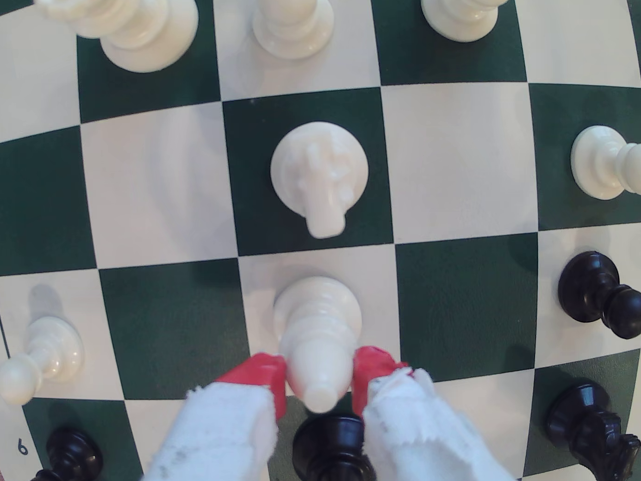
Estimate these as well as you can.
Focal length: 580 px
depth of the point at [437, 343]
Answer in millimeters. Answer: The point at [437, 343] is at a depth of 140 mm.
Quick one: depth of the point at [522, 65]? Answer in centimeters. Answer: From the lens, the point at [522, 65] is about 13 cm away.
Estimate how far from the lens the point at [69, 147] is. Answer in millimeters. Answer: Measured from the camera, the point at [69, 147] is 132 mm away.
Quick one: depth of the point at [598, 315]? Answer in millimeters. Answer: The camera is separated from the point at [598, 315] by 128 mm.
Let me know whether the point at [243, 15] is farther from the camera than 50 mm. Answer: Yes.
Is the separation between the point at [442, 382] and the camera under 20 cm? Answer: Yes.
